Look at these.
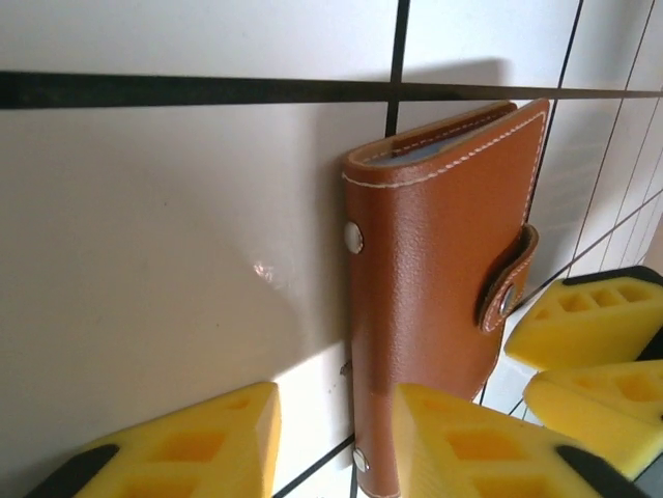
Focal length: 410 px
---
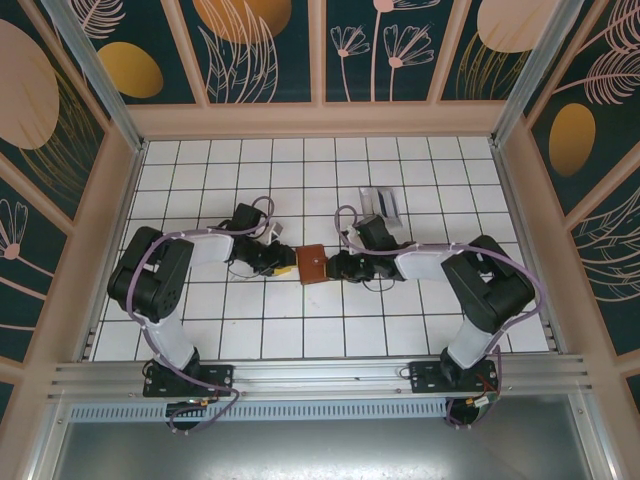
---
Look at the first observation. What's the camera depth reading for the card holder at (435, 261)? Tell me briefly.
Its depth is about 9 centimeters.
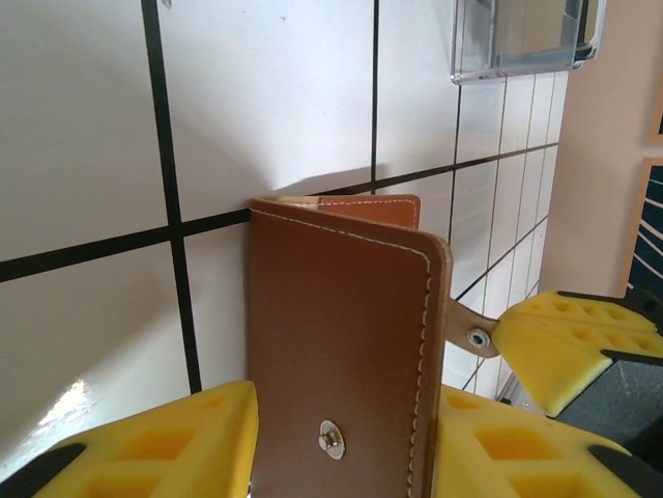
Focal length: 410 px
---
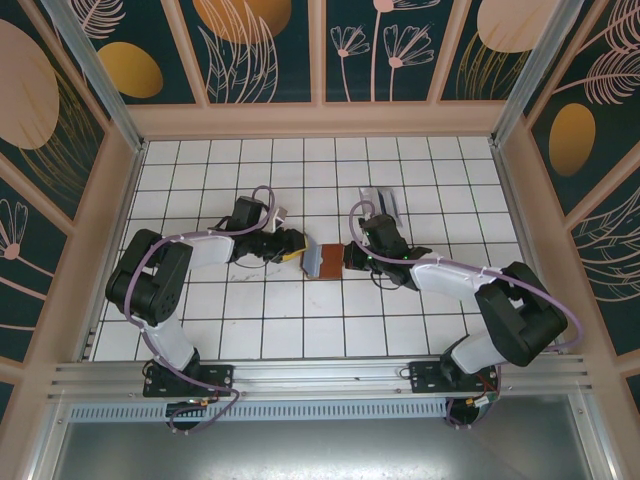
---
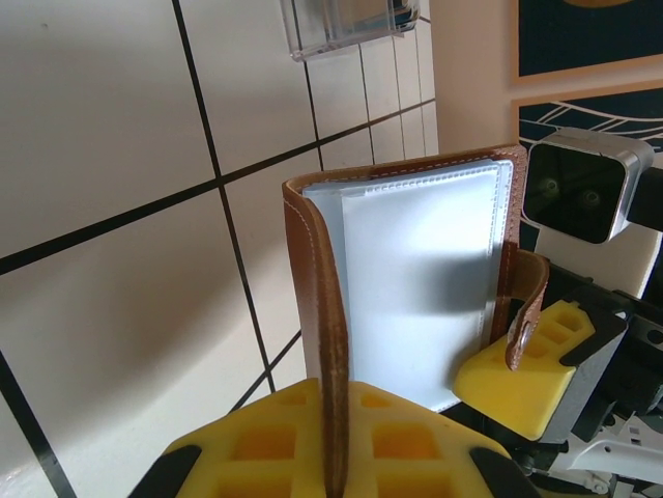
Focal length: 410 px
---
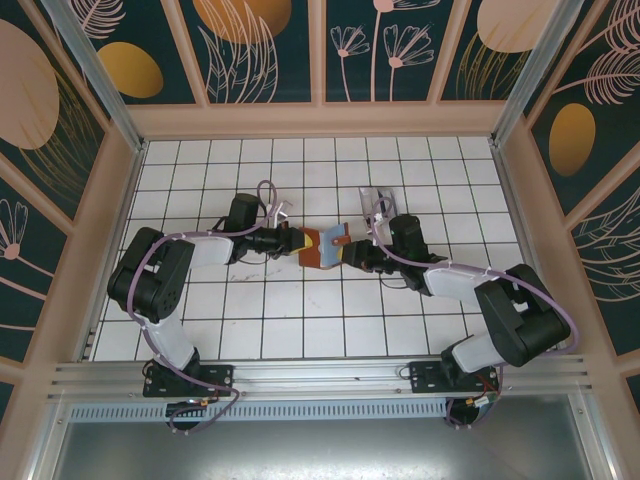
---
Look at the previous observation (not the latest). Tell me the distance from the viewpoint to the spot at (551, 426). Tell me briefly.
Roughly 16 centimeters.
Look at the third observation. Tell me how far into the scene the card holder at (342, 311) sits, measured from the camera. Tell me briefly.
Depth: 9 centimeters.
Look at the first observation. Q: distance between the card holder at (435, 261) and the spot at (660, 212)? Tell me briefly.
Somewhere around 59 centimeters.
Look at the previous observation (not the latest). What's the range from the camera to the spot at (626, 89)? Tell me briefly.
The depth is 56 centimeters.
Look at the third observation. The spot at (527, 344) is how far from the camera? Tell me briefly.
The camera is 16 centimeters from the spot at (527, 344).
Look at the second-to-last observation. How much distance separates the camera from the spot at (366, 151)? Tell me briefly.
34 centimeters from the camera.
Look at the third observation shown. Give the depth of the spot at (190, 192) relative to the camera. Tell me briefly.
11 centimeters, roughly.
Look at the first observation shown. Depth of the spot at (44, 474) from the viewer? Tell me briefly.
6 centimeters.
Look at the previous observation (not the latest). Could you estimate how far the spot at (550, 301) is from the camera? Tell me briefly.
Estimated at 20 centimeters.
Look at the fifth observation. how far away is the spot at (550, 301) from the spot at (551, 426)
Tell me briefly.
Straight line: 6 centimeters.
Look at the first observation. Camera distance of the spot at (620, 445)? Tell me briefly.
I'd estimate 13 centimeters.
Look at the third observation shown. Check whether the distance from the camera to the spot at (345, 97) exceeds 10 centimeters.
yes
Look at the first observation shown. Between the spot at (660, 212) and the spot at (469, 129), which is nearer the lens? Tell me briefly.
That would be the spot at (469, 129).
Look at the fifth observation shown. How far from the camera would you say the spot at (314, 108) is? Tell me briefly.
It's roughly 26 centimeters from the lens.
